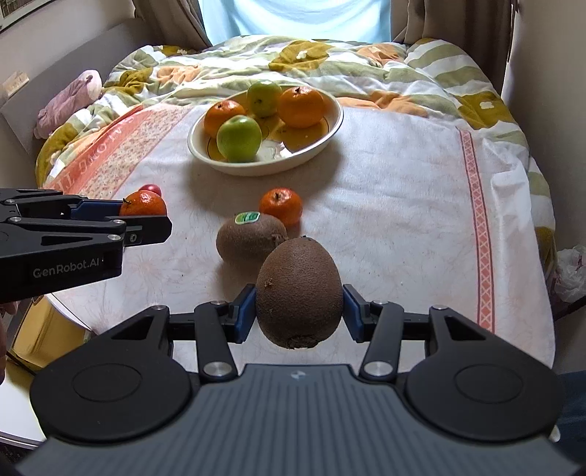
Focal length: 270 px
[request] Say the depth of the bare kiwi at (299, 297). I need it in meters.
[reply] Around 0.115 m
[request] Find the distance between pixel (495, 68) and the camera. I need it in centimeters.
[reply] Around 88.9 cm
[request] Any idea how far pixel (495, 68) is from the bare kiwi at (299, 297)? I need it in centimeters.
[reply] Around 146.8 cm
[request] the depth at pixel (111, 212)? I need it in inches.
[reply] Around 6.3 in
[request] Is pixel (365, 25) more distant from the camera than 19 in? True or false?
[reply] True
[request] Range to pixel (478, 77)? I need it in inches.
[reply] Around 28.0 in
